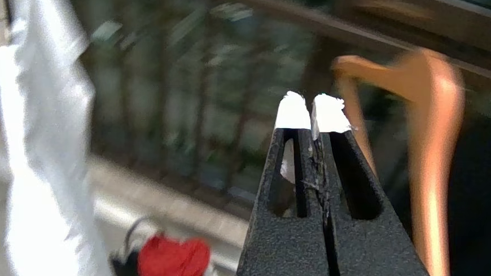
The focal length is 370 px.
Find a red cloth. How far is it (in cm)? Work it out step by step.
Location: (172, 260)
Edge pixels: (137, 265), (206, 266)
Apparent size = √((206 - 137)² + (266 - 265)²) = 69 px
True size ≈ 19.9 cm
Depth = focal length × true size / apparent size = 370 × 19.9 / 69 = 106.7 cm
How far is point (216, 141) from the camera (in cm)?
117.6
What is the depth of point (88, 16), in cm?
103.2
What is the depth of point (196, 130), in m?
1.18
